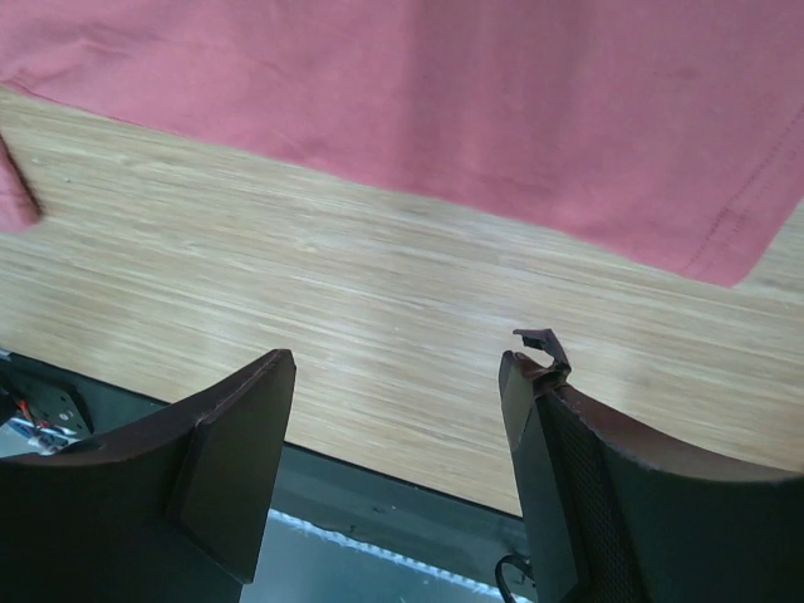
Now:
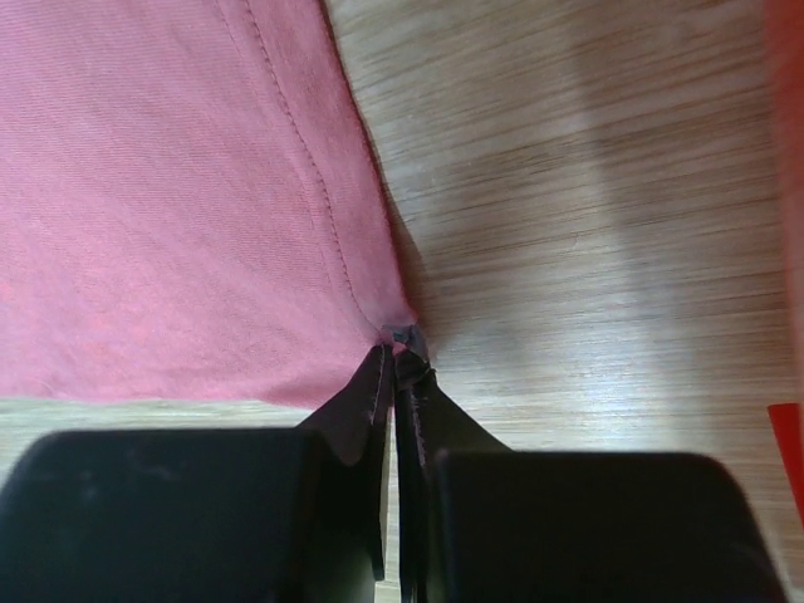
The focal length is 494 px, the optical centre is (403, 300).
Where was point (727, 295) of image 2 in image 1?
out of view
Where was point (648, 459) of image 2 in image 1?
on the gripper
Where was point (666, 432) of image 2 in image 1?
out of view
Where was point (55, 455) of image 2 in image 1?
on the gripper
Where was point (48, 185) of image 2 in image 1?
out of view
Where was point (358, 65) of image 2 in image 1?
out of view
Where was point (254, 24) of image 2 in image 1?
out of view
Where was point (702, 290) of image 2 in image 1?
out of view
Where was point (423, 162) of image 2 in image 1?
out of view
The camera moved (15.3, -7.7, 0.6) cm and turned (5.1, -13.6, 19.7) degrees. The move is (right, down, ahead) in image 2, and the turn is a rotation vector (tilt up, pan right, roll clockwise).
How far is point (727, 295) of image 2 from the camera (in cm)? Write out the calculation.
Same point in image 1: out of view, so can't triangulate
Depth by eye ≈ 10.8 cm
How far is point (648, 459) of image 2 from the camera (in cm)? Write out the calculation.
Same point in image 1: it moves with the camera, so can't triangulate
Depth by eye ≈ 3.4 cm
